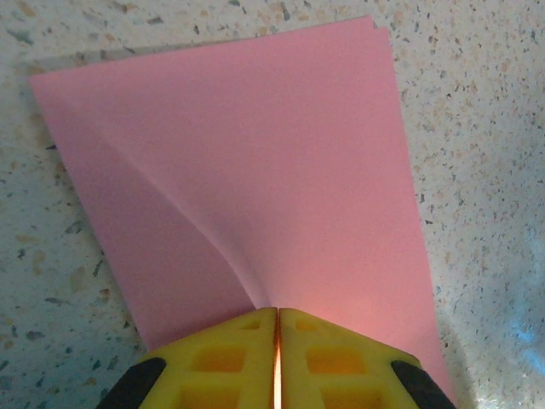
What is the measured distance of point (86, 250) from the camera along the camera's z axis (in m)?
0.070

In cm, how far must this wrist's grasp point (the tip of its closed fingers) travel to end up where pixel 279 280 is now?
1.3

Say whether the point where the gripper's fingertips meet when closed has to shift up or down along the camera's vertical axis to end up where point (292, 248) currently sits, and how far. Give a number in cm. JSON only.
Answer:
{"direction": "up", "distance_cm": 2.2}

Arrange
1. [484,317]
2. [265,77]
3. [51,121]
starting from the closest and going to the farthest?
[51,121]
[265,77]
[484,317]

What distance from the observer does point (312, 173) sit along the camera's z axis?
0.316 ft

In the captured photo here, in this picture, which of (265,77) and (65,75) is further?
(265,77)

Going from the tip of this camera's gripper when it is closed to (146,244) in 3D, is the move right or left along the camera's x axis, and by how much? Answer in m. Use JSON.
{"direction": "left", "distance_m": 0.030}

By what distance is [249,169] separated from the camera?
0.087m

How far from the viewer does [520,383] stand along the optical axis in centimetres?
17.1

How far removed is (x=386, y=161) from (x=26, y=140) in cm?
9.8

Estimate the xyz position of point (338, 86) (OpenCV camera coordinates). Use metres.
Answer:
(0.020, -0.035, 0.098)

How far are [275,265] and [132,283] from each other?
0.037m

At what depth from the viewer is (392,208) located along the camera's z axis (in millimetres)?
114

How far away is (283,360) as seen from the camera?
64 millimetres

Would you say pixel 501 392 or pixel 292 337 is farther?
pixel 501 392

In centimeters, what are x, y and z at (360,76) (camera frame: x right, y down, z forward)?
(2.7, -3.9, 10.2)

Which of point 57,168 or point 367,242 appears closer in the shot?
point 57,168

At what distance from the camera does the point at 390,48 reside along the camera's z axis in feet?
0.352

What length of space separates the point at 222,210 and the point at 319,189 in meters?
0.031

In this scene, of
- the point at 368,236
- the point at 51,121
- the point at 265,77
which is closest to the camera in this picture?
the point at 51,121

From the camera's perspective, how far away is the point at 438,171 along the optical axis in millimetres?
124

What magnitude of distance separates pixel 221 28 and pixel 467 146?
0.348 ft

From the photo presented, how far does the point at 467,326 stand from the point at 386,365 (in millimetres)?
106

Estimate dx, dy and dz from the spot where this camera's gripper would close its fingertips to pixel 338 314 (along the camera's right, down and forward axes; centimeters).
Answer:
(2.0, 0.1, 1.3)

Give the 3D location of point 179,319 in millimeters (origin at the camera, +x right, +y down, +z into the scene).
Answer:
(-23, 28, 81)

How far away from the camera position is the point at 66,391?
7.1 centimetres
